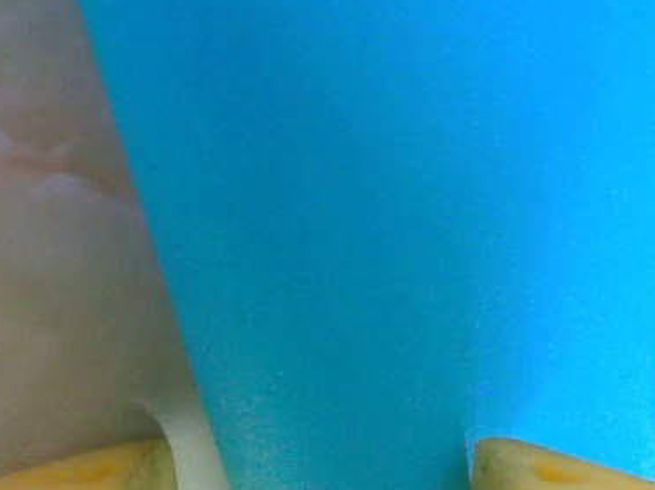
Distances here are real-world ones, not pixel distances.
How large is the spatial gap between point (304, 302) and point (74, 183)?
1.33 inches

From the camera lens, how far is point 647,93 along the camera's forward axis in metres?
0.11

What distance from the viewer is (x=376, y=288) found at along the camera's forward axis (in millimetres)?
97

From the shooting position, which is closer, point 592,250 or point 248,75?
point 248,75

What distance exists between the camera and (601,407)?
134 millimetres

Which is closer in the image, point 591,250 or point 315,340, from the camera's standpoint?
point 315,340

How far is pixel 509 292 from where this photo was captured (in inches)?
4.31

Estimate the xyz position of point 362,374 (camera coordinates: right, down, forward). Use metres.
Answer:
(0.005, 0.019, 0.100)

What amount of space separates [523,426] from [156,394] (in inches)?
2.62

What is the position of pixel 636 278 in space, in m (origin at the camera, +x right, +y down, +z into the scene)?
(0.056, 0.006, 0.125)

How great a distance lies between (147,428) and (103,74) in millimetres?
46

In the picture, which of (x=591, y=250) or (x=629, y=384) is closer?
(x=591, y=250)

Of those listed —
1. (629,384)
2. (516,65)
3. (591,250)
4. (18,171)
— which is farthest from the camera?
(629,384)

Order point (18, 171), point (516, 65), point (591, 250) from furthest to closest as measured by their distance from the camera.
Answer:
point (591, 250) > point (516, 65) > point (18, 171)

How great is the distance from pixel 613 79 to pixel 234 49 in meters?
0.06

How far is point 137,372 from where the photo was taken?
8.7cm

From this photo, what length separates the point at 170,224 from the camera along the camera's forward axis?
81mm

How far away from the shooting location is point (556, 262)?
0.11 metres

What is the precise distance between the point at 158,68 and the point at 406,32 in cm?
3.1

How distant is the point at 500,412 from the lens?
11.8 centimetres

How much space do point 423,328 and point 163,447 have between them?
40 mm

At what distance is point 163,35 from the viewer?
72mm

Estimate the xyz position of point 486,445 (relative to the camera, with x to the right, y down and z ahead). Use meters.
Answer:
(0.021, 0.026, 0.090)
